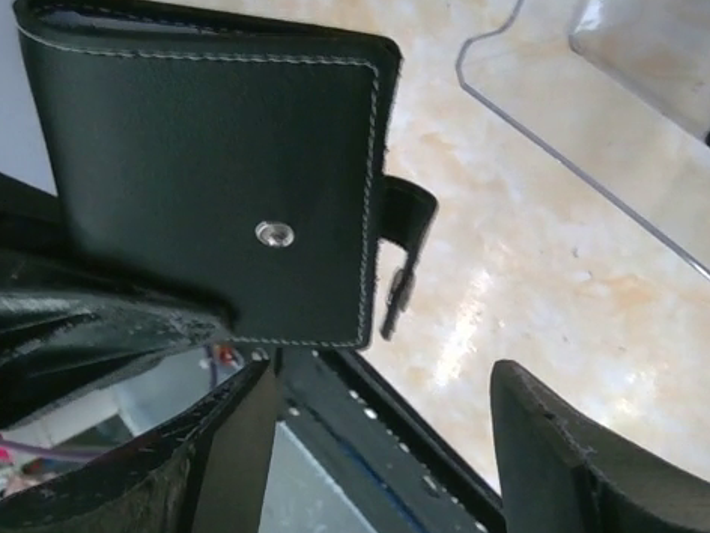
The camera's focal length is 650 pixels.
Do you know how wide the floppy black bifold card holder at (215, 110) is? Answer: 9.4 centimeters
